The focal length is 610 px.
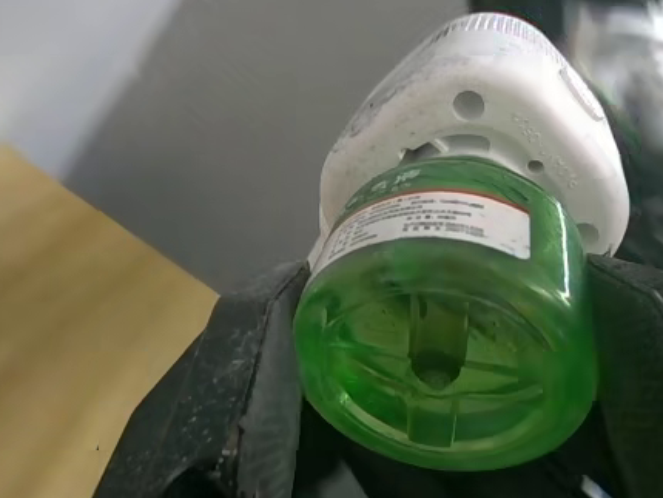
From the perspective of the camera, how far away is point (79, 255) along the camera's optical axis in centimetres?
49.9

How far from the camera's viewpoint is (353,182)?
0.407 ft

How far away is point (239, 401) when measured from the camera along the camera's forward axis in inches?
2.58

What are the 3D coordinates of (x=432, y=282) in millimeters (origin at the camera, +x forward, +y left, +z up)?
(80, -13, -4)

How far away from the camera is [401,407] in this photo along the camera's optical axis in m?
0.098

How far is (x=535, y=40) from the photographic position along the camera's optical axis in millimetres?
118

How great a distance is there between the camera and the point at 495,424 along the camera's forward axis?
0.092 metres

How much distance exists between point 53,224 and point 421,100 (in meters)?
0.459

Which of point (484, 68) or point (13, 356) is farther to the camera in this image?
point (13, 356)

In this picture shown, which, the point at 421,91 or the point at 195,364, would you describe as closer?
the point at 195,364

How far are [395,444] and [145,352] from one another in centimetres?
39.6

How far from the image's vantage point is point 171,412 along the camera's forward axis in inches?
2.62

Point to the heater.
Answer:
(481, 104)

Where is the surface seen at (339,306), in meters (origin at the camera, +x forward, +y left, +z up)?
(0.087, -0.001, -0.008)

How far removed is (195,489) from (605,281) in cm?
5.9

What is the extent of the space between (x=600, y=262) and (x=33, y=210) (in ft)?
1.624

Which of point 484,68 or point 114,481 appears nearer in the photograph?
point 114,481

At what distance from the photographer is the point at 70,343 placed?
42.6 cm
